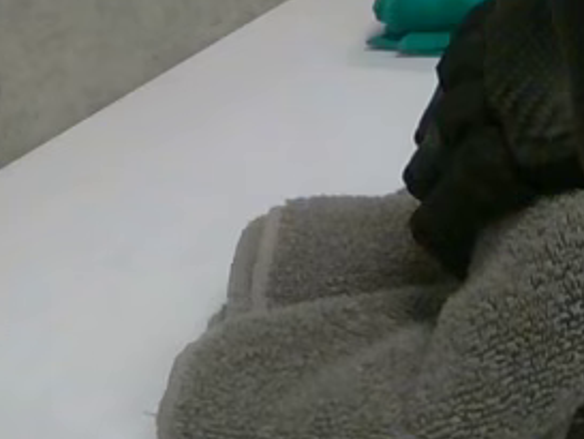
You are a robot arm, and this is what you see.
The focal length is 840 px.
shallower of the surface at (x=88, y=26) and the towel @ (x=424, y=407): The towel @ (x=424, y=407).
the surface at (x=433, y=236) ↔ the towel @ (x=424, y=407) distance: 6.0 centimeters.
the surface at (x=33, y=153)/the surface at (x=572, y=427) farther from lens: The surface at (x=33, y=153).
